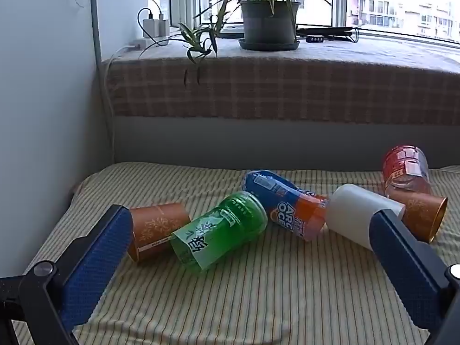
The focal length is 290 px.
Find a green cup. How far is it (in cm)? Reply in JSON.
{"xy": [238, 219], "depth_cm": 33.5}
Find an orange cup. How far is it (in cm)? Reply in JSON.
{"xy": [155, 223], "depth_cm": 31.9}
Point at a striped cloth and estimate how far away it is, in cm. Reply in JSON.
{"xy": [307, 323], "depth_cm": 24.9}
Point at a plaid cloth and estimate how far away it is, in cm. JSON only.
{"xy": [367, 81], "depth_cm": 55.6}
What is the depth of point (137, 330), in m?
0.230
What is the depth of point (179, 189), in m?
0.474
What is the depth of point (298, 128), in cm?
60.5
